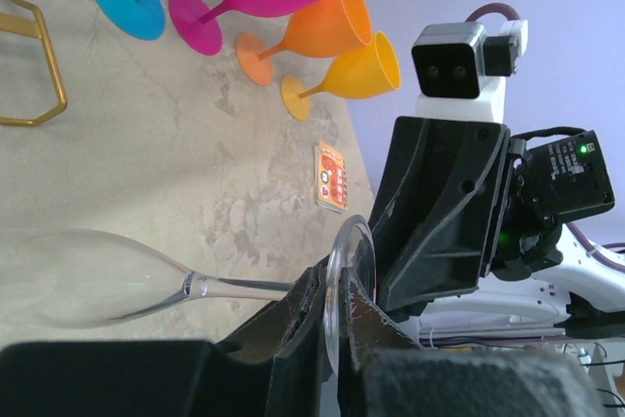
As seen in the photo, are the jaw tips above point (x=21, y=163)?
No.
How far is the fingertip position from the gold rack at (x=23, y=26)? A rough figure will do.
It's 27 centimetres.
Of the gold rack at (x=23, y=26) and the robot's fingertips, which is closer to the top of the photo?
The gold rack at (x=23, y=26) is closer to the top edge than the robot's fingertips.
